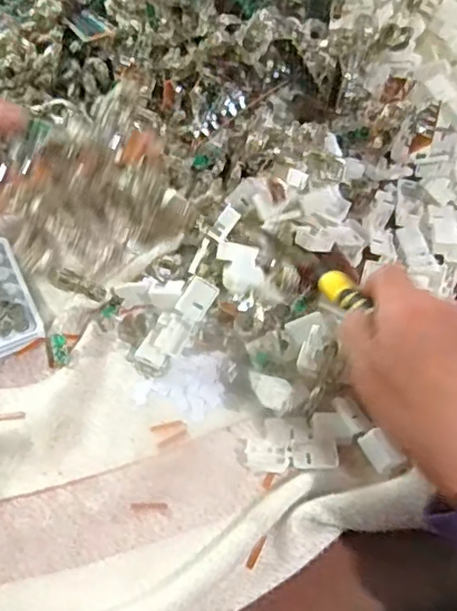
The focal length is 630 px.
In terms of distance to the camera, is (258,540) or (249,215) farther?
(249,215)

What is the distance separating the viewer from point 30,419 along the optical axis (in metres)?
0.398

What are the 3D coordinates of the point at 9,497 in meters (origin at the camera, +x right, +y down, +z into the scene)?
(-0.137, 0.120, 0.381)

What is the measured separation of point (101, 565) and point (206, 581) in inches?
2.47

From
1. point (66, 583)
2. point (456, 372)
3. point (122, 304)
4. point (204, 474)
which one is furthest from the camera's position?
point (122, 304)

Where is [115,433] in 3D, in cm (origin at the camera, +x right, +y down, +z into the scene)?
(-7.5, 8.4, 40.8)

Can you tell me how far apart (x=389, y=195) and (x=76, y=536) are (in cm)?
36.6

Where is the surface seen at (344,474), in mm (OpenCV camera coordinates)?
(70, 103, 391)

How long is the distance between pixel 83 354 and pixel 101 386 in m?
0.027

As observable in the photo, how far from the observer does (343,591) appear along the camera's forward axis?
14.39 inches

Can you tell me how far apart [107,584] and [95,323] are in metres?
0.177

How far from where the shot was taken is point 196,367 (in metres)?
0.435

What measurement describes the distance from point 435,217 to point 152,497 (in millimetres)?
313

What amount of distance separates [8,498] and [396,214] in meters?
0.366

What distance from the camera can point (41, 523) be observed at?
14.70 inches

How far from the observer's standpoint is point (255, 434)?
412 mm

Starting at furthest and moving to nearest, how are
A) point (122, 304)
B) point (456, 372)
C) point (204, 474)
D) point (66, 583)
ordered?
point (122, 304) > point (204, 474) > point (66, 583) > point (456, 372)

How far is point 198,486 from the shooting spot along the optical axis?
390 millimetres

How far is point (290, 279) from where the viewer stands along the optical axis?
44.3 centimetres

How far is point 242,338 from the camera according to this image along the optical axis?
0.429 m

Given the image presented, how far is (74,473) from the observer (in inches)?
15.47

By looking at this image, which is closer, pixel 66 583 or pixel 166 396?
pixel 66 583

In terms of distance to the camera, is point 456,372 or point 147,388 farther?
point 147,388
